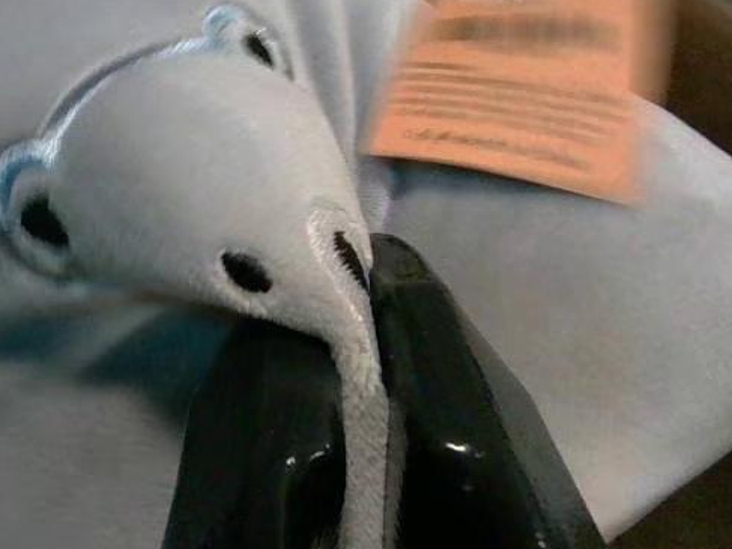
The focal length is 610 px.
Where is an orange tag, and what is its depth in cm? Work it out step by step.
Location: (525, 90)
Edge pixels: (405, 47), (638, 92)
Size in pixels = √((638 − 405)² + (92 − 47)²) = 237 px
Real size ≈ 4.7 cm
Depth = focal length × real size / size in pixels = 610 × 4.7 / 237 = 12.1 cm
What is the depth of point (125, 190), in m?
0.071
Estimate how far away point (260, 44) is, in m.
0.102
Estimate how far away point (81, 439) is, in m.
0.088
